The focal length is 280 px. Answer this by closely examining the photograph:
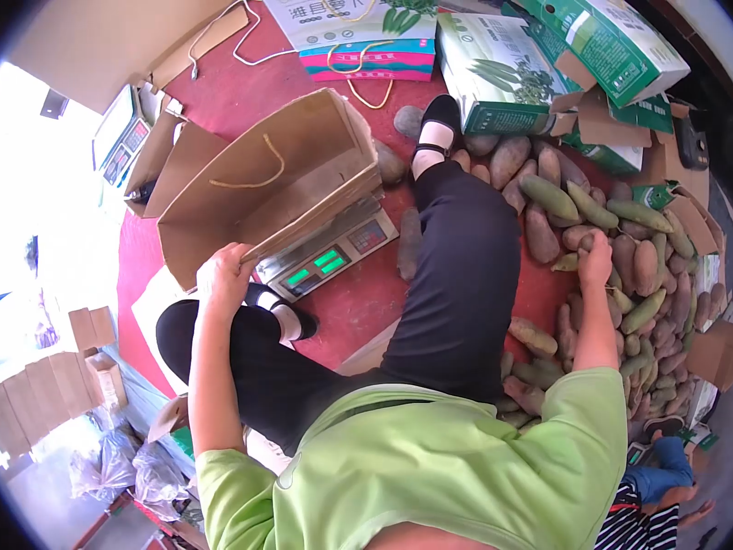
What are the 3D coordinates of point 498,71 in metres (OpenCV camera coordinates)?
(0.271, -0.432, 0.429)

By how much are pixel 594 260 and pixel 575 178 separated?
0.292 metres

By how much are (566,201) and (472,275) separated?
45.6 centimetres

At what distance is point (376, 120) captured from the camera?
663mm

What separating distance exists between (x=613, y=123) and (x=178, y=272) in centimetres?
101.5

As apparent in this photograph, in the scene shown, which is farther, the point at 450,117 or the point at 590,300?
the point at 450,117

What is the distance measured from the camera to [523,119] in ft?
1.536

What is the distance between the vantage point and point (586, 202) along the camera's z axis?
20.70 inches

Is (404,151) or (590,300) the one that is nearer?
(590,300)

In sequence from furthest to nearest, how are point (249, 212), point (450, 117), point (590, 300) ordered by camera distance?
1. point (249, 212)
2. point (450, 117)
3. point (590, 300)

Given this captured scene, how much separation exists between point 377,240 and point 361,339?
0.270 metres

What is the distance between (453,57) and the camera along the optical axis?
1.551ft

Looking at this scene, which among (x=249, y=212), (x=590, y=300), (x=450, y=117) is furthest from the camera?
(x=249, y=212)

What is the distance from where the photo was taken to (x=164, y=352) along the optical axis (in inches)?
12.90

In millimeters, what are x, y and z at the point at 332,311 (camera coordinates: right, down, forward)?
(-91, 97, 741)

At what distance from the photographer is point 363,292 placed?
722mm

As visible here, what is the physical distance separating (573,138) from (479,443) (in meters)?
0.737

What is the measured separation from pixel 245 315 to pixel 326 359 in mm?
310

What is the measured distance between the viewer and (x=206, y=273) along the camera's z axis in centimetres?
33.7

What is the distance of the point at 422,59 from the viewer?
0.511 m

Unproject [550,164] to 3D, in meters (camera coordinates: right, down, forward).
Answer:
(0.430, -0.262, 0.520)

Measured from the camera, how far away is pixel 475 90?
0.436 metres
